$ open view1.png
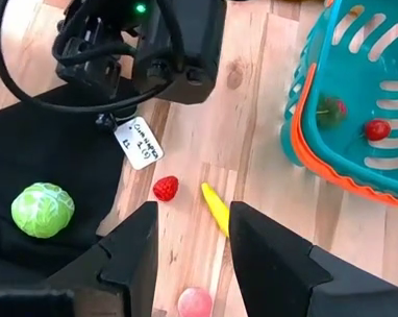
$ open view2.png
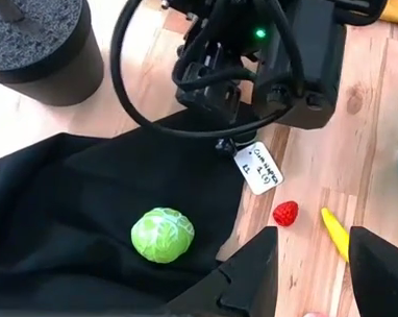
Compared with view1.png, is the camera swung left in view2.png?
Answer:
Yes.
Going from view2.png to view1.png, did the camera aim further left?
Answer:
No.
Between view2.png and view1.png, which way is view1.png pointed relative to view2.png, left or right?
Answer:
Right.
